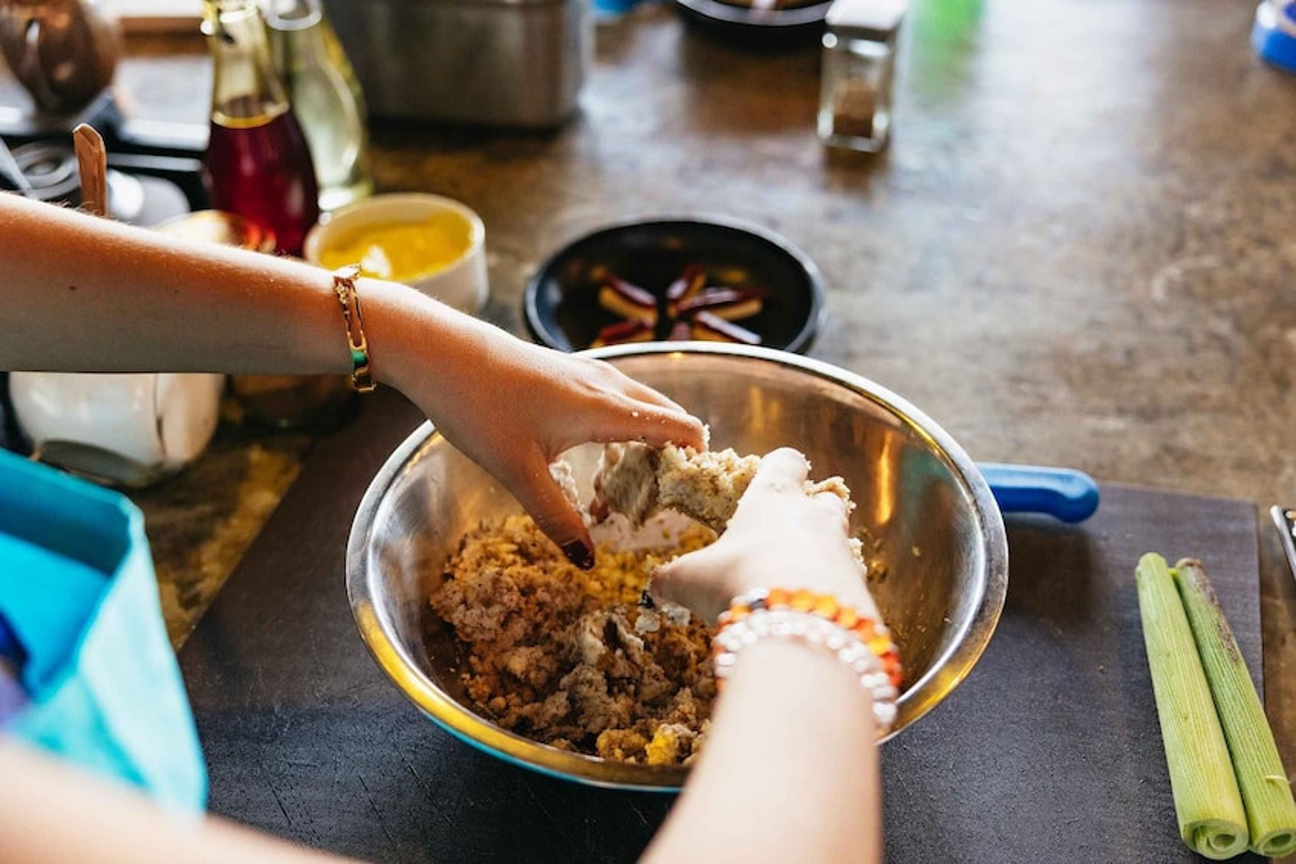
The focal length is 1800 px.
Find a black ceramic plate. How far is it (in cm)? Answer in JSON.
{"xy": [661, 266], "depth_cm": 105.4}
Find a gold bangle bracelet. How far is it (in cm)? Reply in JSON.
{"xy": [354, 328], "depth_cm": 75.0}
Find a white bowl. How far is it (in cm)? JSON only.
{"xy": [406, 220], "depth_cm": 104.3}
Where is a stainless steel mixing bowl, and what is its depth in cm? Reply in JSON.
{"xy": [745, 416], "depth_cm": 84.9}
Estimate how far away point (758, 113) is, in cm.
127.2
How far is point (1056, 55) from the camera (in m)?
1.33
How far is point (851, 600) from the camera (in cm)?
63.7
